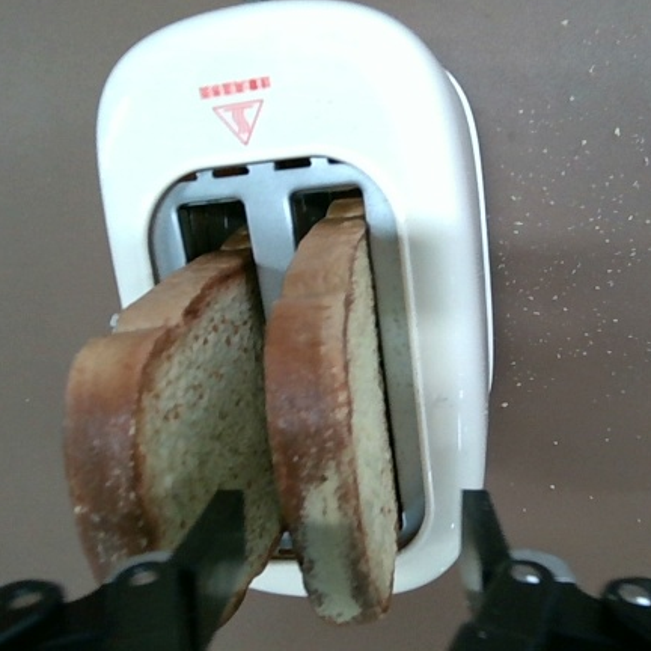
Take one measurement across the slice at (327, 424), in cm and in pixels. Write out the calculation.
Actual size ≈ 10.5 cm
Endpoints: (307, 236), (349, 620)
Size in the image = √((349 − 307)² + (620 − 236)²) = 386 px
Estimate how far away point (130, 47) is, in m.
0.34
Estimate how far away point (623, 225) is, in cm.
32.8
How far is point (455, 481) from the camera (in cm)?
20.6
